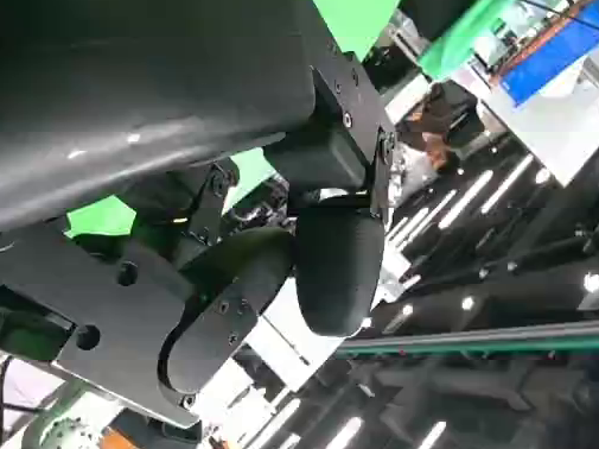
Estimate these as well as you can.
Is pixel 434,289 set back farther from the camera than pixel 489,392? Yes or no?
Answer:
Yes.
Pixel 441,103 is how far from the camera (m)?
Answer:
3.03
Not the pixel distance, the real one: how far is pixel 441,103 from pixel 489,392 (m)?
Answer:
2.30
